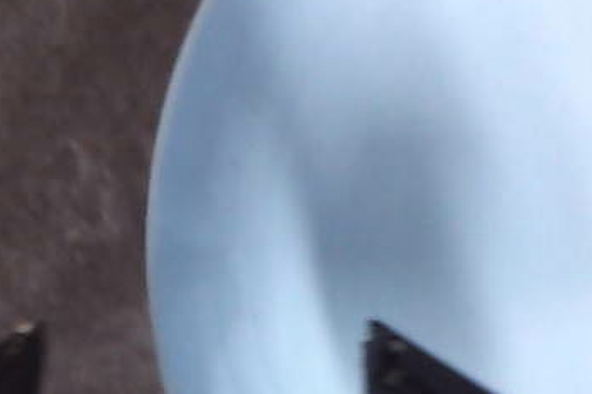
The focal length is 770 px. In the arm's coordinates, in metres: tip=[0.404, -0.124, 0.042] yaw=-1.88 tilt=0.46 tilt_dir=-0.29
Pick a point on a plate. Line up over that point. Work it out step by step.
Plate: at (462, 161)
Where the gripper would land: (204, 342)
Offset right in the picture ≈ 0.054 m
Offset up in the picture ≈ 0.036 m
Picture right, in the arm's axes = (cos(yaw), sin(yaw)) = (cos(-1.88), sin(-1.88)) = (-0.304, -0.953)
Picture up, in the arm's axes = (-sin(yaw), cos(yaw)) = (0.953, -0.304)
Move = offset right · picture right + offset up · picture up = 0.054 · (-0.304, -0.953) + 0.036 · (0.953, -0.304) = (0.018, -0.062) m
New position = tip + move = (0.404, -0.124) + (0.018, -0.062) = (0.422, -0.186) m
Distance to move = √(0.018² + (-0.062)²) = 0.065 m
Lined up already (within 0.02 m)? 0.065 ≥ 0.02, so no
